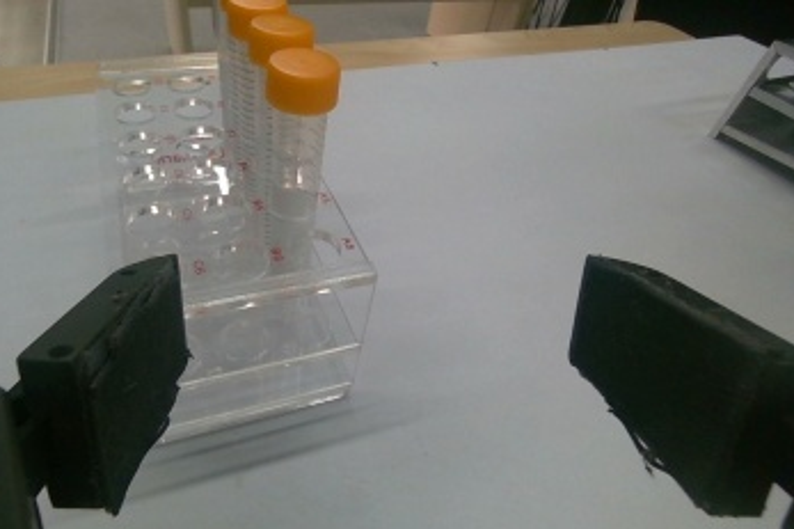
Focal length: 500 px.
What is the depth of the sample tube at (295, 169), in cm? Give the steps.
True span: about 6.5 cm
Endpoints: (287, 270), (306, 49)
Span in pixels = sqrt((306 - 287)^2 + (270 - 49)^2) = 222 px
Distance from the camera = focal length * true span / span in pixels = 500 * 6.5 / 222 = 14.6 cm
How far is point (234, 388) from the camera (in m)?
0.180
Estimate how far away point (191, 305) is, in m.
0.141
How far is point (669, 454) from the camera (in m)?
0.077
